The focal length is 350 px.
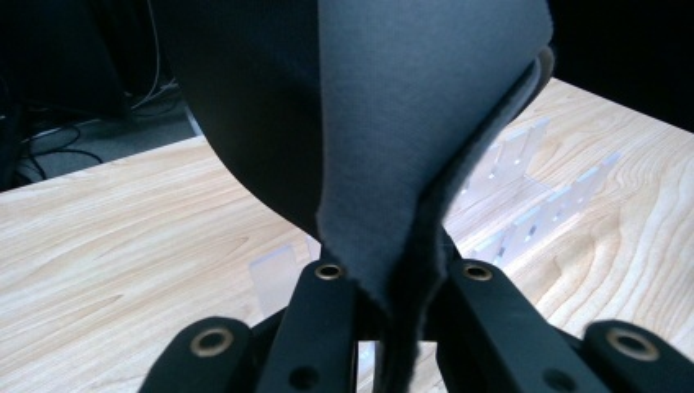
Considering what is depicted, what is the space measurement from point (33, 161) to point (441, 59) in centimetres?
180.7

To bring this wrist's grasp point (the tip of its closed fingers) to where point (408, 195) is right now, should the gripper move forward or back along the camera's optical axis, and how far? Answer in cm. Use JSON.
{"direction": "back", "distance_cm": 3.9}

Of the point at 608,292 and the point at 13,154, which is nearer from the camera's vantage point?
the point at 608,292

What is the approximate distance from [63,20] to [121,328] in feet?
4.495

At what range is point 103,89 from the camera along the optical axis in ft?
4.283

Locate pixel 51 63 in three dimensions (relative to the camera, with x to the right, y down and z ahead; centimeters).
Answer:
(-108.6, -49.6, 128.1)

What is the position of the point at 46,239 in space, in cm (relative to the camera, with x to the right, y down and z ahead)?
(-24.9, 3.4, 28.9)

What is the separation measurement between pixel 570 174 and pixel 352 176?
15.03 inches

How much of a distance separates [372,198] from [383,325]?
0.096 feet

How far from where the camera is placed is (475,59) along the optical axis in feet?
0.216

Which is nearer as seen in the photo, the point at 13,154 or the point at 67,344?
the point at 67,344

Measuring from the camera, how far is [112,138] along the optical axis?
150.1 cm

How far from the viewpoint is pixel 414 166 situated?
7.1cm

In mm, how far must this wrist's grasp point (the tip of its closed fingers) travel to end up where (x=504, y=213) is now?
253

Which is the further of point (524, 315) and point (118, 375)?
point (118, 375)

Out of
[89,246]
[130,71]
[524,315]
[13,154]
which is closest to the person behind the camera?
[524,315]

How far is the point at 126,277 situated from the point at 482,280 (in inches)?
10.94

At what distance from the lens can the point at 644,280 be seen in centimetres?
27.5

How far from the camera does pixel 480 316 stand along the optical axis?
0.060 metres

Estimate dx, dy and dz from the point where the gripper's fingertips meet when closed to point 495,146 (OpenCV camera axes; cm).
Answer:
(11.4, -4.9, 18.4)

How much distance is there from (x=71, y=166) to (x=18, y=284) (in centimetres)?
141.4

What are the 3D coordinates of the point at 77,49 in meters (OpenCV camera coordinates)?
(-0.936, -0.514, 1.210)

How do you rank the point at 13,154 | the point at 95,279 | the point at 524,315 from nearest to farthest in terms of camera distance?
the point at 524,315
the point at 95,279
the point at 13,154

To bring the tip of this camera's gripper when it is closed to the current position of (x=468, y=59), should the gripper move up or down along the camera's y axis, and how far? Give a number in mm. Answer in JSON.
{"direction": "up", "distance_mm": 31}

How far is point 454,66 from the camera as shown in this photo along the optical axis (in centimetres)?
6.5

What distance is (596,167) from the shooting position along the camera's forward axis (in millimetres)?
270

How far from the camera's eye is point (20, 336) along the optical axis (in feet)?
0.755
